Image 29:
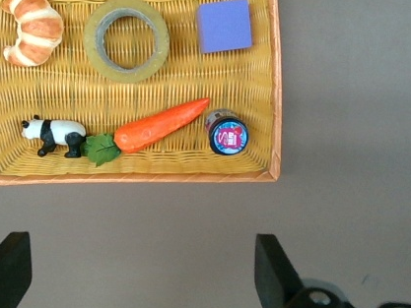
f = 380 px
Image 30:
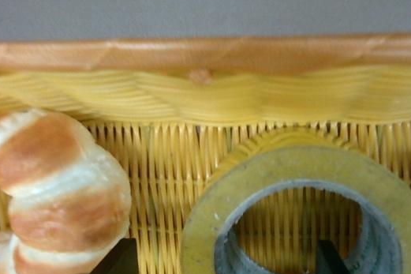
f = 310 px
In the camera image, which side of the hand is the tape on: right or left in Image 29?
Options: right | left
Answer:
left
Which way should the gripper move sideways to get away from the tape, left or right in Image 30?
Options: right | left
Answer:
left
